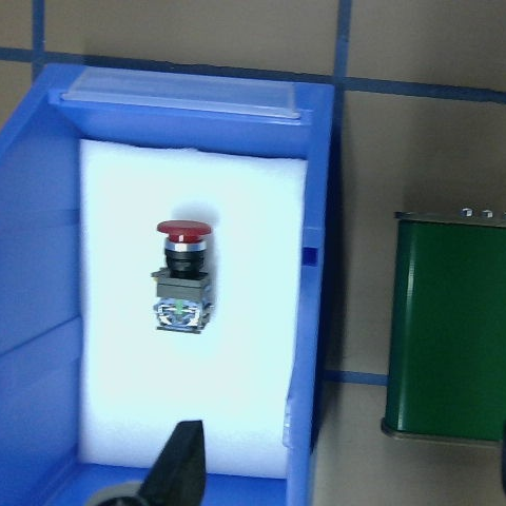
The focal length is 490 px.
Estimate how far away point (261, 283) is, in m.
0.378
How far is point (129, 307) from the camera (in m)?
0.389
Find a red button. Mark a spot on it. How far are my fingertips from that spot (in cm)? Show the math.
Where the fingertips would meet: at (358, 430), depth ≈ 16.0 cm
Red button: at (182, 231), depth ≈ 36.4 cm
Ahead = object depth - fingertip depth = 36.4 - 16.0 = 20.4 cm
Right of the fingertips ≈ -11.5 cm
Down from the fingertips ≈ -7.5 cm
Total distance = √(ahead² + right² + down²) = √(20.4² + (-11.5)² + (-7.5)²) = 24.6 cm
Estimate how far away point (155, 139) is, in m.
0.368
